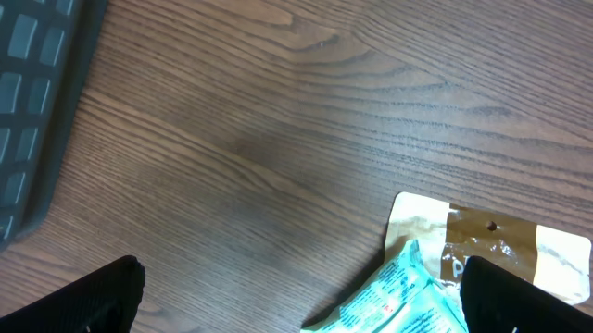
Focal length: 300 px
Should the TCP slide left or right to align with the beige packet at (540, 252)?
right
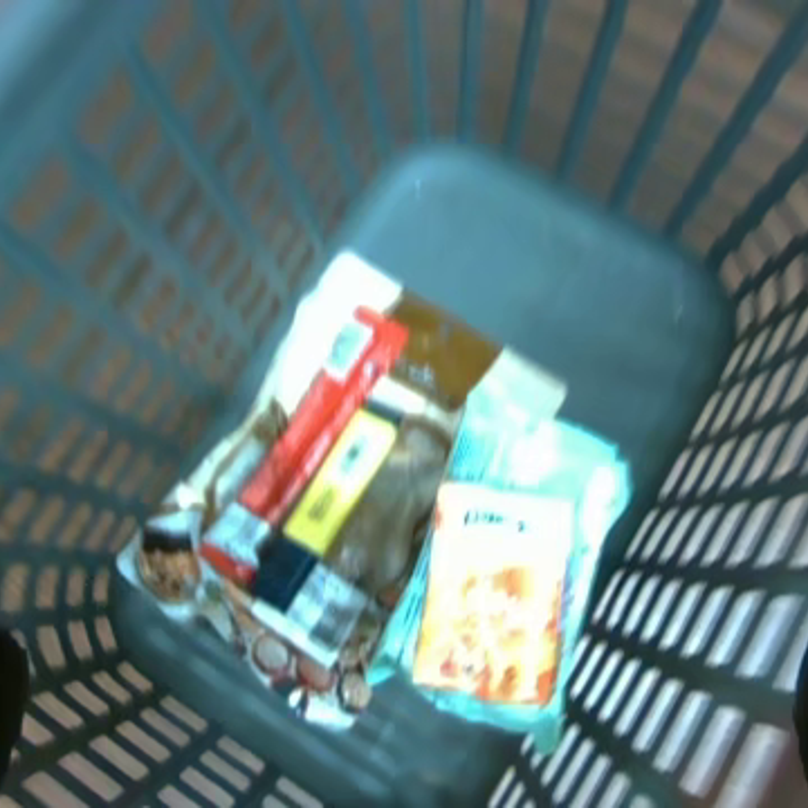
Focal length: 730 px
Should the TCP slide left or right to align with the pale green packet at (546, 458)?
right
